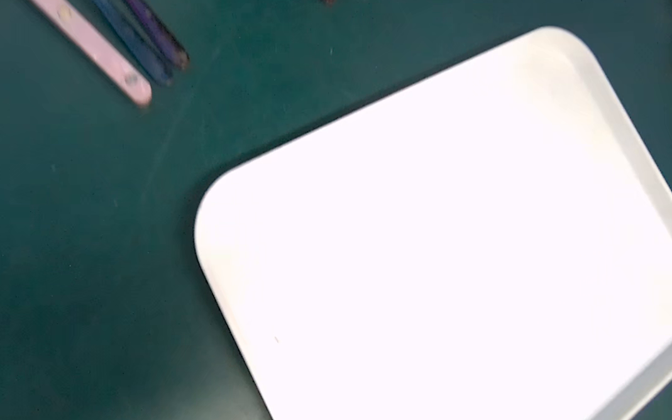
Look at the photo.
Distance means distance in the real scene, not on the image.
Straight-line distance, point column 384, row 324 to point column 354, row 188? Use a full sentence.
The distance from point column 384, row 324 to point column 354, row 188 is 2.9 inches.
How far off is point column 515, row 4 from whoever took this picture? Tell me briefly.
The depth at point column 515, row 4 is 13.2 inches.
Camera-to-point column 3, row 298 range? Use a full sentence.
The distance from the camera to point column 3, row 298 is 6.7 inches.
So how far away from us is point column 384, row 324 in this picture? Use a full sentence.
Measured from the camera, point column 384, row 324 is 9.5 inches away.
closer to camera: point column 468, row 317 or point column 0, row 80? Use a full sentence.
For point column 468, row 317 versus point column 0, row 80, closer to the camera is point column 0, row 80.
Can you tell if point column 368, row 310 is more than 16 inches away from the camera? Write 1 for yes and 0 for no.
0
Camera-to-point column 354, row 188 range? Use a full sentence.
Along the camera's viewing axis, point column 354, row 188 is 9.8 inches out.
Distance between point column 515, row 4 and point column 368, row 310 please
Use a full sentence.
Measured in 3D, the distance from point column 515, row 4 to point column 368, row 310 is 9.4 inches.
